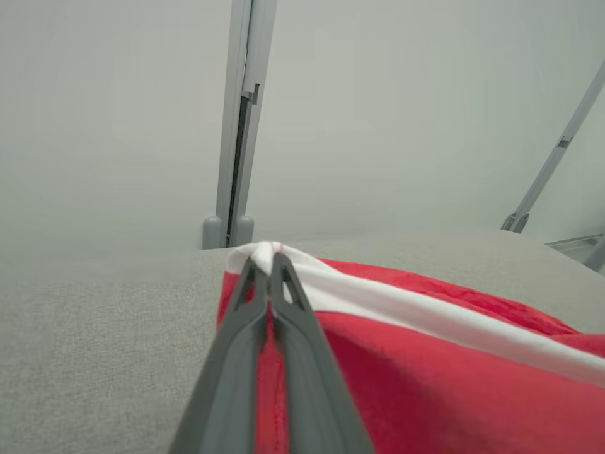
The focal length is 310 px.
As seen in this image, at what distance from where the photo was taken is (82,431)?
0.146 metres

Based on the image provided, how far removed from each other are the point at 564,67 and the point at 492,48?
0.289 m

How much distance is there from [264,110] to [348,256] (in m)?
0.346

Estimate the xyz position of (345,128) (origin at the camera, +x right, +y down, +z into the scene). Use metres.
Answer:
(0.089, -0.206, 0.671)

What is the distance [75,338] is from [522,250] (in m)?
0.596

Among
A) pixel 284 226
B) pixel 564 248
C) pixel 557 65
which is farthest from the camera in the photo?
pixel 564 248

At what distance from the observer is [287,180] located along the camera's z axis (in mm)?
677

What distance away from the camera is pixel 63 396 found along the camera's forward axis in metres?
0.159

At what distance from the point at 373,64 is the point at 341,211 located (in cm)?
32.6

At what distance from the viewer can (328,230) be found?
799 mm

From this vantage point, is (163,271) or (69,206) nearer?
(163,271)

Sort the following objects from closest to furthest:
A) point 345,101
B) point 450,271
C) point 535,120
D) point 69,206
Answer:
point 450,271 → point 69,206 → point 345,101 → point 535,120

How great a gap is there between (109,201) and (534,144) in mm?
1138

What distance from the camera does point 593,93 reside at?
927 mm

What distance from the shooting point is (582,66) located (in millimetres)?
875

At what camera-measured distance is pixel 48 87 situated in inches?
16.25

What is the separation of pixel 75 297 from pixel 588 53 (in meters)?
1.240

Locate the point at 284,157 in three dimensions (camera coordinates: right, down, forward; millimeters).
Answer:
(-38, -143, 644)

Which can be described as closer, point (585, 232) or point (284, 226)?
point (284, 226)

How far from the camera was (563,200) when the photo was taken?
46.36 inches

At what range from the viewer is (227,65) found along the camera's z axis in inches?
20.16

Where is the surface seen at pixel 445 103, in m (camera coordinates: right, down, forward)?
(0.328, -0.285, 0.750)

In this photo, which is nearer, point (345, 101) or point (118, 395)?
point (118, 395)
